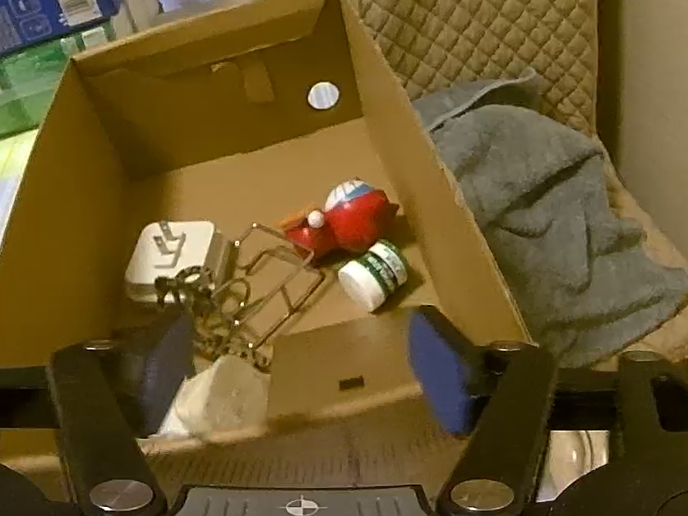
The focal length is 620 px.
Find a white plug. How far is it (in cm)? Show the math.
Pixel: (171, 251)
Edges: (129, 261), (222, 261)
Apparent size = 222 - 129 = 93 px
True size ~ 6.3 cm
Distance = focal length * true size / apparent size = 620 * 6.3 / 93 = 42.0 cm
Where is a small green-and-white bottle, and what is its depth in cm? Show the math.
Pixel: (376, 273)
Edges: (349, 296), (403, 259)
Apparent size = sqrt((403 - 349)**2 + (296 - 259)**2) = 65 px
True size ~ 3.9 cm
Distance = focal length * true size / apparent size = 620 * 3.9 / 65 = 37.2 cm
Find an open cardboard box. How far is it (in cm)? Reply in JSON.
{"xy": [73, 128], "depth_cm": 41.7}
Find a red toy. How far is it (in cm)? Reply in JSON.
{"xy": [348, 215], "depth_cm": 37.3}
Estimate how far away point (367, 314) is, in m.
0.363
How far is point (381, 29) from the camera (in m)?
0.760
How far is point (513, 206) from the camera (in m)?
0.709
